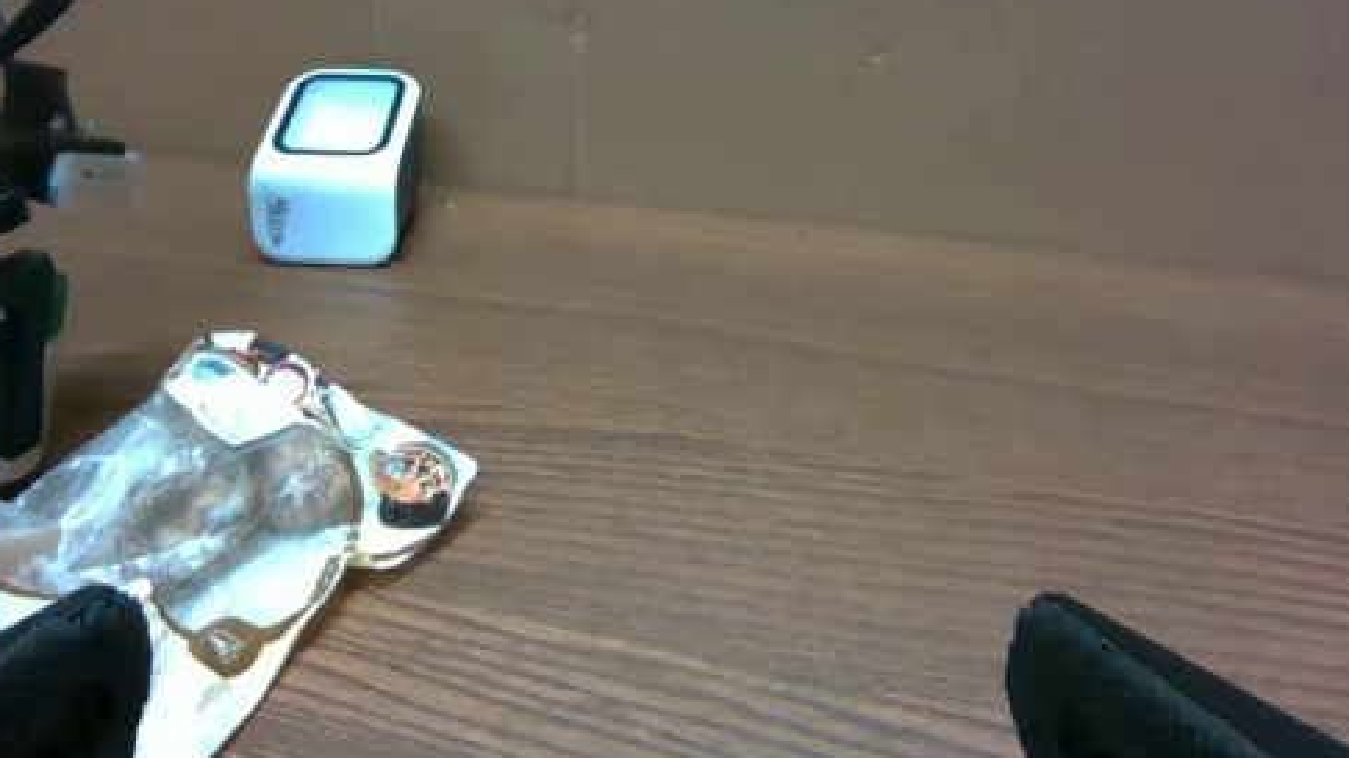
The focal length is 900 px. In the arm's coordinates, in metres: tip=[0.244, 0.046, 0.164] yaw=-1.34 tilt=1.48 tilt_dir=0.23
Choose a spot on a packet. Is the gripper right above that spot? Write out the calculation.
Packet: pixel (253, 487)
Spot straight below the gripper: below the image
Error right in the image ≈ -0.119 m
Error up in the image ≈ 0.185 m
Image right, in the arm's axes = (cos(yaw), sin(yaw)) = (cos(-1.34), sin(-1.34)) = (0.229, -0.973)
Image up, in the arm's axes = (-sin(yaw), cos(yaw)) = (0.973, 0.229)
Move = error right × image right + error up × image up = -0.119 × (0.229, -0.973) + 0.185 × (0.973, 0.229) = (0.153, 0.158) m
New position = tip + move = (0.244, 0.046) + (0.153, 0.158) = (0.397, 0.204) m
Length of the move = √(0.153² + 0.158²) = 0.220 m
Lined up (within 0.02 m)? 0.220 ≥ 0.02, so no
